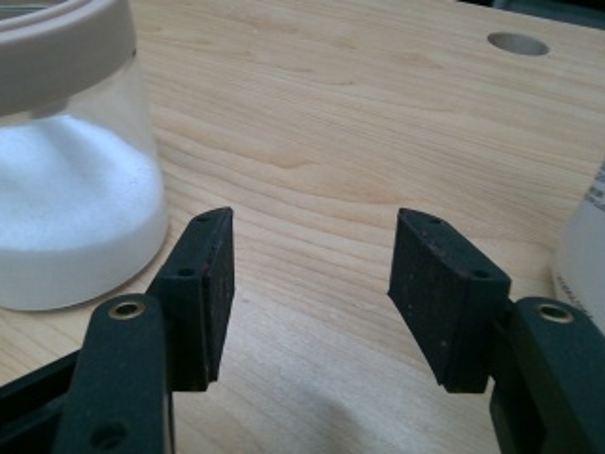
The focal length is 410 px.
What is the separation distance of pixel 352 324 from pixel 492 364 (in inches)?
2.93

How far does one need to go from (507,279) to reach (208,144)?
174mm

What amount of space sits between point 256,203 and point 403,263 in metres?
0.101

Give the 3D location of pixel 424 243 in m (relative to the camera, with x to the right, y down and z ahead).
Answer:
(0.026, 0.003, 0.088)

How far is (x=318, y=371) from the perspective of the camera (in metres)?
0.133

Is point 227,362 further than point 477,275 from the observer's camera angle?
Yes

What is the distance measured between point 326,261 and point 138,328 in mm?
108

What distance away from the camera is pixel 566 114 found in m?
0.269

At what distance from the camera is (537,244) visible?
18.3 centimetres

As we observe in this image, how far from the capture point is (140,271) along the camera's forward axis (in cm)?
15.3

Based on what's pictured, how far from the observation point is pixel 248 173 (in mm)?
202

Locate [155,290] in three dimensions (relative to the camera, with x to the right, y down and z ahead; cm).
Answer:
(-2.6, 1.1, 7.2)

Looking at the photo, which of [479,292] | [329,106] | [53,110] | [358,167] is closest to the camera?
[479,292]

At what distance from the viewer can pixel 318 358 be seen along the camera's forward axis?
5.37 inches

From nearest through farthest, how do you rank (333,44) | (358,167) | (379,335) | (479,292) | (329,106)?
(479,292), (379,335), (358,167), (329,106), (333,44)

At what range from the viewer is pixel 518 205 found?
202mm

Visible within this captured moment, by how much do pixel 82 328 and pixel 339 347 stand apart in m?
0.088

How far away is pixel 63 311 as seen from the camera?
13.9 centimetres

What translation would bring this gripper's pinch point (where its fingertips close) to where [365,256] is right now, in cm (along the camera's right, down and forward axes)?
(2.3, 0.6, 5.7)

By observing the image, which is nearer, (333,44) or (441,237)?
(441,237)

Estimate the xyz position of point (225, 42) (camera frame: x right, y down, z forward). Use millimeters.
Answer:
(-59, -141, 312)

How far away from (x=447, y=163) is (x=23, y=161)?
0.623ft

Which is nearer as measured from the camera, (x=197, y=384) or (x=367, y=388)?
(x=197, y=384)

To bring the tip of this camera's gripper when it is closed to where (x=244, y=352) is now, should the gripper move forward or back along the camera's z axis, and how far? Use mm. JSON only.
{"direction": "forward", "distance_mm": 23}

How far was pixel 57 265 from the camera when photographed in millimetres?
123

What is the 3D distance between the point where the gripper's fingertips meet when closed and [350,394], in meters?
0.050

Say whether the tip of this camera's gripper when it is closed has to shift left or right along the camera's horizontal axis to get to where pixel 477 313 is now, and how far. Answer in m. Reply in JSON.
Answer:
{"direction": "right", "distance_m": 0.028}
